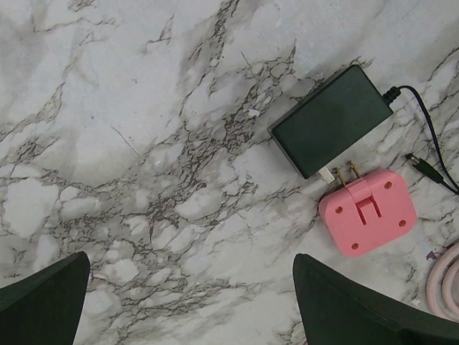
* **width of the black adapter near (342, 110) (inches):** 1.8
* **estimated width of the pink square socket block near (371, 212) (inches):** 2.6
* **longest side of the black adapter near (342, 110) (inches):** 2.8
